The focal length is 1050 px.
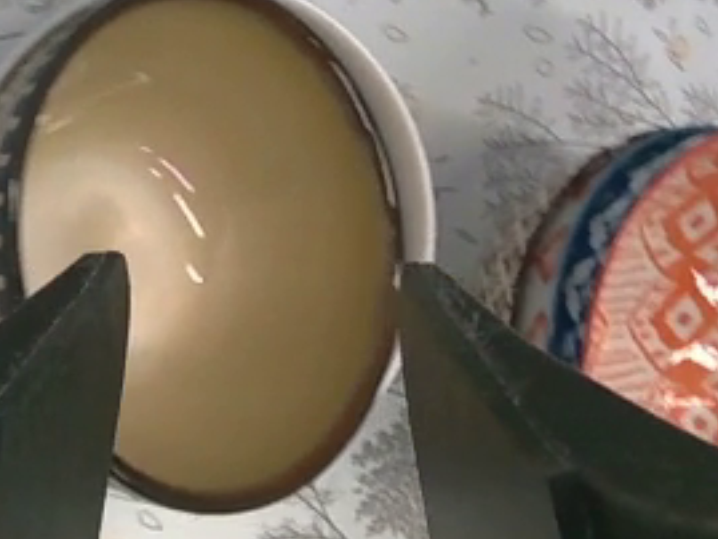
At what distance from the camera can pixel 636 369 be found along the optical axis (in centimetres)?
32.0

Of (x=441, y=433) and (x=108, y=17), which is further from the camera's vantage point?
(x=108, y=17)

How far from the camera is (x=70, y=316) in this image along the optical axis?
115 mm

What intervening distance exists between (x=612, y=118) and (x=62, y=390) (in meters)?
0.294

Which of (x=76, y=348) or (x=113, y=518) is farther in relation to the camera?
(x=113, y=518)

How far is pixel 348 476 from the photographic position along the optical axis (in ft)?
1.078

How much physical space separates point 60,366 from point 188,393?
0.143 m

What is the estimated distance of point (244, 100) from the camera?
0.248 meters

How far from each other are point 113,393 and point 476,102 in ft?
0.730

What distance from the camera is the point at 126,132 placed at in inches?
9.86

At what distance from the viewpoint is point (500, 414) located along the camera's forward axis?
93 millimetres

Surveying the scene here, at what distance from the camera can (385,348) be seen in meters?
0.256

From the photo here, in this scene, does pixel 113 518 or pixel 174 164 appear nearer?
pixel 174 164

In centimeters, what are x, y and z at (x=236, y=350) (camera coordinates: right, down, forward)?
(-3.0, 1.9, 25.8)

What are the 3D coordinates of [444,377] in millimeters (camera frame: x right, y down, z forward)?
(9, 11, 116)

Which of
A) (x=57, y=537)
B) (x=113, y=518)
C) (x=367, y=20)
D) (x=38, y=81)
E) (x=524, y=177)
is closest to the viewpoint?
(x=57, y=537)

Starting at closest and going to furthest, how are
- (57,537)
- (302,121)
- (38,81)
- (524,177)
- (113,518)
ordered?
(57,537), (38,81), (302,121), (113,518), (524,177)

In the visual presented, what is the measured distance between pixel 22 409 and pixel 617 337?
24.8 cm

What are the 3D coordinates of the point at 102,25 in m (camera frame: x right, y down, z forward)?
(-0.050, -0.047, 0.197)

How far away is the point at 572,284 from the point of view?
0.857 feet

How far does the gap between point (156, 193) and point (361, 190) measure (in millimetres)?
52

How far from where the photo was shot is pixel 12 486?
3.46 inches

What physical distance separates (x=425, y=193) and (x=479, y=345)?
0.148 meters
